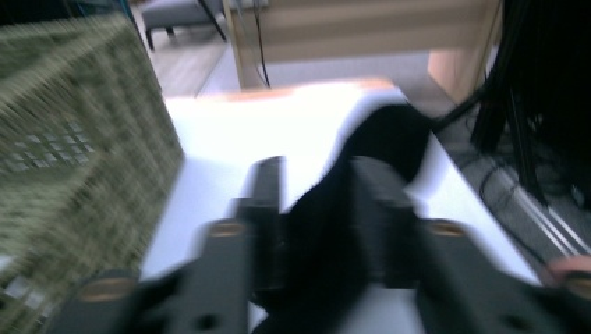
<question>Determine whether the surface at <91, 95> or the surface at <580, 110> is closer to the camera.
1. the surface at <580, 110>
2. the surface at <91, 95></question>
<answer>2</answer>
